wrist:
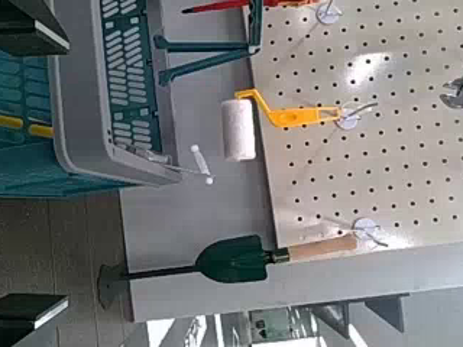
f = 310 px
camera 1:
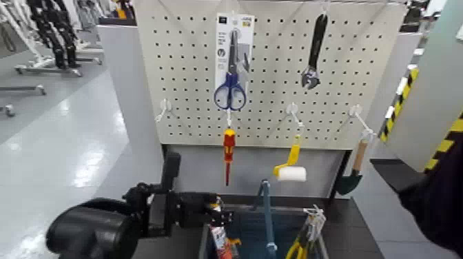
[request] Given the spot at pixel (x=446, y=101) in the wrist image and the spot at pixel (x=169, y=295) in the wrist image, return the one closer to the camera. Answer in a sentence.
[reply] I'd say the spot at pixel (x=446, y=101) in the wrist image.
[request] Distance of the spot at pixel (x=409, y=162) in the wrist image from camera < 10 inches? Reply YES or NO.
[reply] NO.
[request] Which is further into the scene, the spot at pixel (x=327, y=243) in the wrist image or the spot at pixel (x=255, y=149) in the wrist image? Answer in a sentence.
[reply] The spot at pixel (x=255, y=149) in the wrist image sits farther back.
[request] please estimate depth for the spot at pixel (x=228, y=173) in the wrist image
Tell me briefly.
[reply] 21 inches or so.
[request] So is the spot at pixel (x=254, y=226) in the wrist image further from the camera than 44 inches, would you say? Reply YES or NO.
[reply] NO.
